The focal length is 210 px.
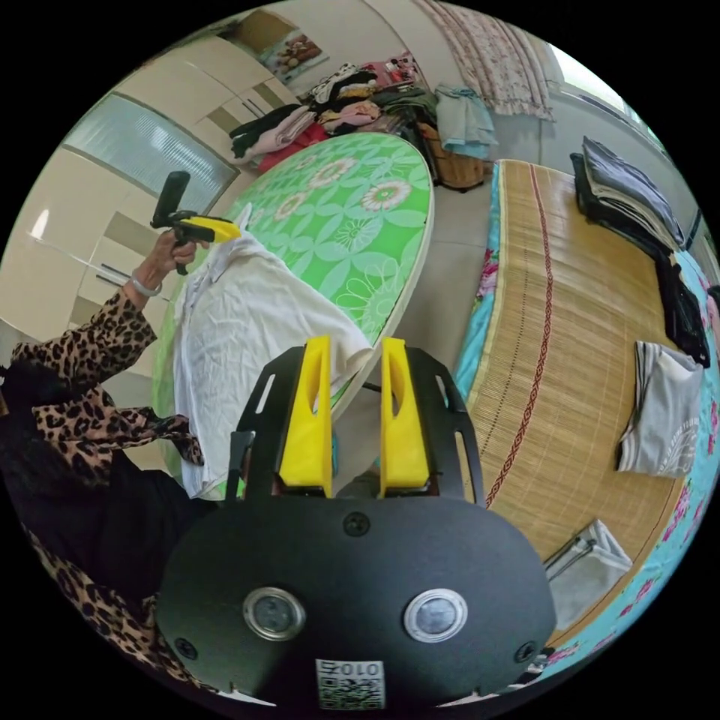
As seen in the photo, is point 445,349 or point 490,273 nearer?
point 490,273

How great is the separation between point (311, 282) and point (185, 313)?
0.55 metres

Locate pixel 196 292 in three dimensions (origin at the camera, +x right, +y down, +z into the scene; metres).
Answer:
(-0.523, -0.240, 0.523)

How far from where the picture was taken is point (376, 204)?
26.2 centimetres

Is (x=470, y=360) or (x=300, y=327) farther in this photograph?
(x=470, y=360)

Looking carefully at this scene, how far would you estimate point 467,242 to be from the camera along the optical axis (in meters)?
1.02

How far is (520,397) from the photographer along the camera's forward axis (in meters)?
0.39

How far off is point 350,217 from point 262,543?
1.203 ft

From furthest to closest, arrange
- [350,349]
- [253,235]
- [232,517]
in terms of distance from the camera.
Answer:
1. [253,235]
2. [350,349]
3. [232,517]

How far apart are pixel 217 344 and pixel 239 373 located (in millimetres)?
129

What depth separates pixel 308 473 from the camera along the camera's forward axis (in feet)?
0.20

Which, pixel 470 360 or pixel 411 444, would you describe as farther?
pixel 470 360

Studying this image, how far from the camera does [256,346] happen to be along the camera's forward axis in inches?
11.63

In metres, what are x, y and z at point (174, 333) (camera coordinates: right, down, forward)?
(-0.677, -0.123, 0.581)

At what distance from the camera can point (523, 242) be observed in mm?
425

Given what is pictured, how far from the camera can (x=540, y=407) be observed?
365 mm

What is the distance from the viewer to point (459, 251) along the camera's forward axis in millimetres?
1028

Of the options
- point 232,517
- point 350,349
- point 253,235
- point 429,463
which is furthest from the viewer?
point 253,235

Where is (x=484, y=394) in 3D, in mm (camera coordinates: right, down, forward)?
(293, 65, 435)

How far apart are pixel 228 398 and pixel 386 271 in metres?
0.31

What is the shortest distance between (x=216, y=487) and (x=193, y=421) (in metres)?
0.14

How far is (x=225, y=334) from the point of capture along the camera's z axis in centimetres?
35.2

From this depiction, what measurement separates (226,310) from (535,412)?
70.9cm
